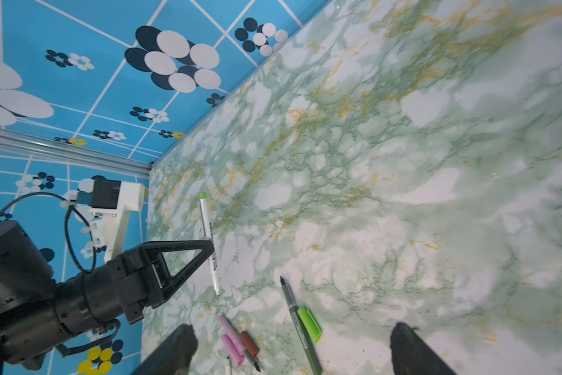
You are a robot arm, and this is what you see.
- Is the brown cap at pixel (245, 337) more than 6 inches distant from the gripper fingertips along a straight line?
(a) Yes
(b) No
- a
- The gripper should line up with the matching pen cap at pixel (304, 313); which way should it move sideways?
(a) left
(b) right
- b
